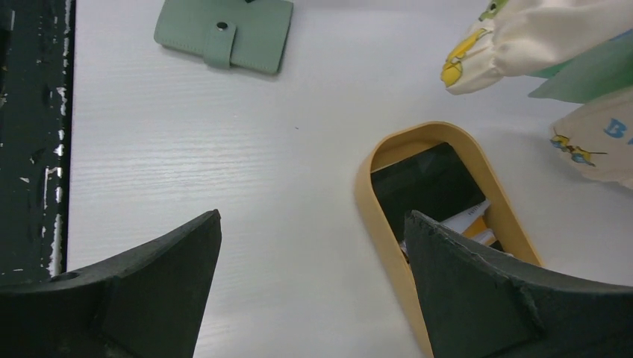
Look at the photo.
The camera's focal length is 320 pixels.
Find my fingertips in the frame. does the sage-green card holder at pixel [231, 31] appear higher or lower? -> higher
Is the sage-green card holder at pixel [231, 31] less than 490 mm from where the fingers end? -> yes
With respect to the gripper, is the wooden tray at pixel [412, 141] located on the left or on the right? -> right
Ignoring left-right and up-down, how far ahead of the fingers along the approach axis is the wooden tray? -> about 109 mm
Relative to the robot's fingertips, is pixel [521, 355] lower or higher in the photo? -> lower
